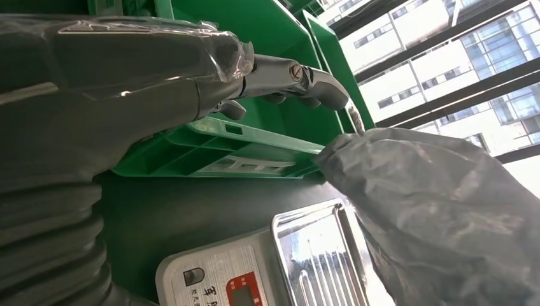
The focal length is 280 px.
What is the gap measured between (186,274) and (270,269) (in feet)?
0.254

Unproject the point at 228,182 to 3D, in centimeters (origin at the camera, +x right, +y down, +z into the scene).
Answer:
(-5.8, 3.6, 38.0)

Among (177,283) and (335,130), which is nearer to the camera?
(177,283)

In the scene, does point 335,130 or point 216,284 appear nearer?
point 216,284

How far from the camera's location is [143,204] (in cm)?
26.4

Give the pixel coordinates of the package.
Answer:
(446, 217)

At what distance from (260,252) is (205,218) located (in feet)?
0.293

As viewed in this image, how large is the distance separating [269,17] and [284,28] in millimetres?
48

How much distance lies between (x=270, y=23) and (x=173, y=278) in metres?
0.472

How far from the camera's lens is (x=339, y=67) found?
83.0 centimetres

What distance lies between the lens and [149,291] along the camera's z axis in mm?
236

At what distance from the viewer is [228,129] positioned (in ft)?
0.762

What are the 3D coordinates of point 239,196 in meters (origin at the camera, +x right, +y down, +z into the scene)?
(-0.045, 0.058, 0.387)

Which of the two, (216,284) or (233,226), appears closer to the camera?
(216,284)

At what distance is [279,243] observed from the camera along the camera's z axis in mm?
269

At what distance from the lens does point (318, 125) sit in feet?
1.786

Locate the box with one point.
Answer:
(242,153)

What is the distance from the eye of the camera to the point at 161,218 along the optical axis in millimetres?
274

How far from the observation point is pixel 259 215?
1.344ft
